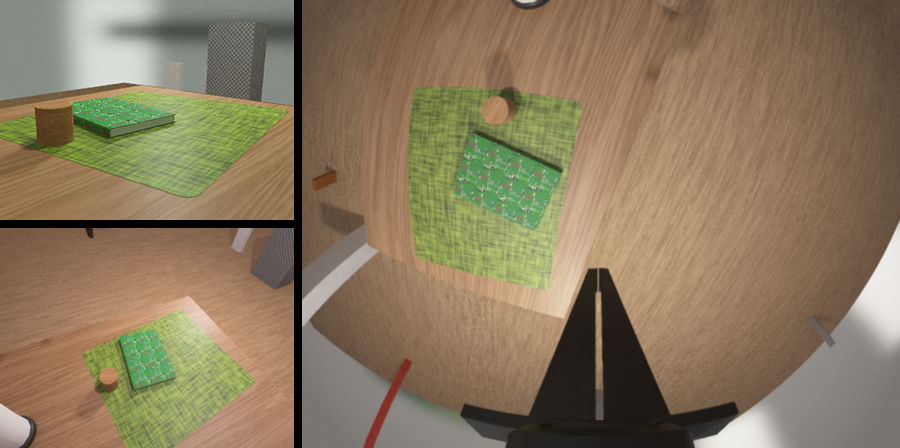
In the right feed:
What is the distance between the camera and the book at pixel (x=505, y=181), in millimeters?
That's 458 mm.

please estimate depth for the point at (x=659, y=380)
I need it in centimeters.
Approximately 225.5 cm.

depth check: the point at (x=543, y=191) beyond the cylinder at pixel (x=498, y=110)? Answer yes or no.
Yes.

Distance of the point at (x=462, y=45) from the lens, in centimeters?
Its depth is about 34.7 cm.

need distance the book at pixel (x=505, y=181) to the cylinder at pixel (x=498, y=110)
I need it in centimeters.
About 14.4 cm, straight-line.

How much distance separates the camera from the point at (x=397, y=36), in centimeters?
Looks like 30.5 cm.

